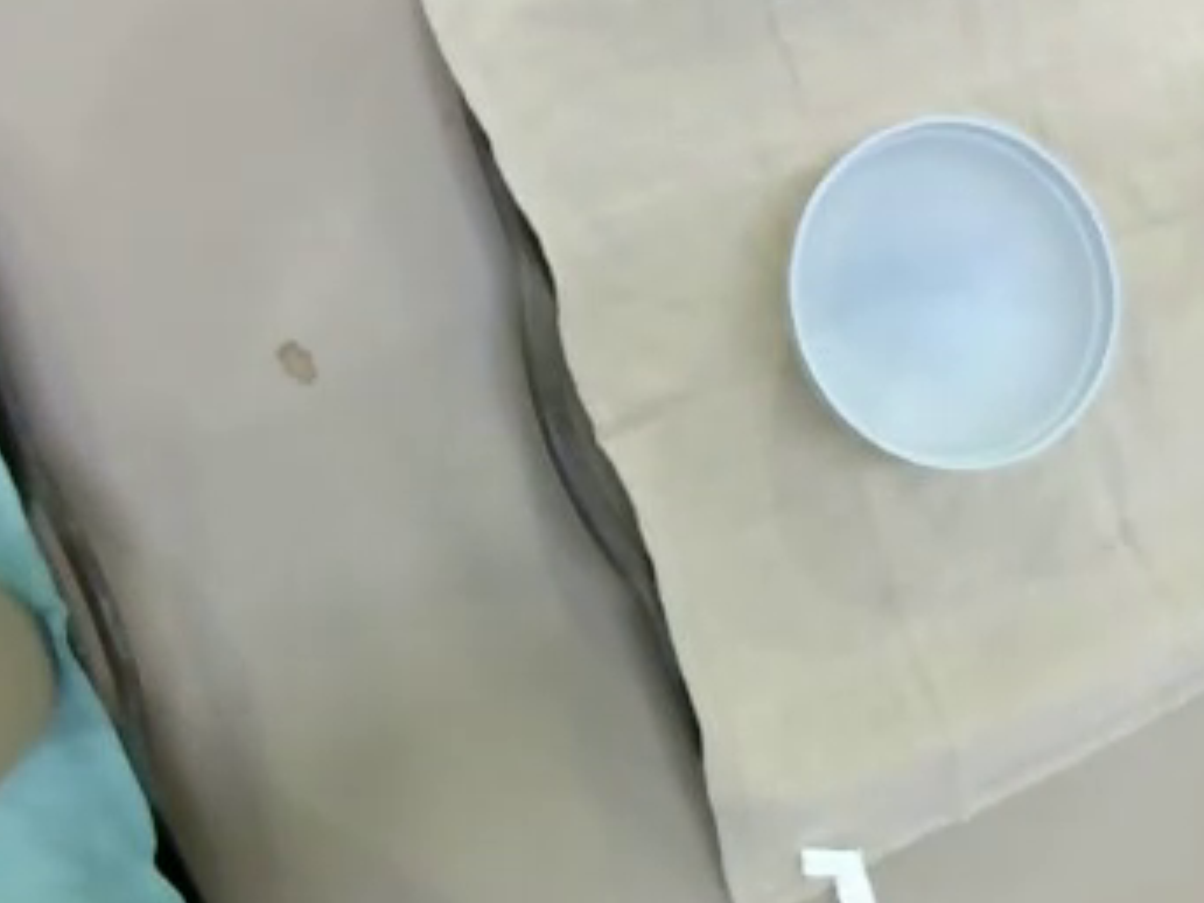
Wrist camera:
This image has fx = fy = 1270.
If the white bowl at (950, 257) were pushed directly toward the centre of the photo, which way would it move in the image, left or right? left
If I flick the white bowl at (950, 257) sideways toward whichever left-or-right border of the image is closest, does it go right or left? right
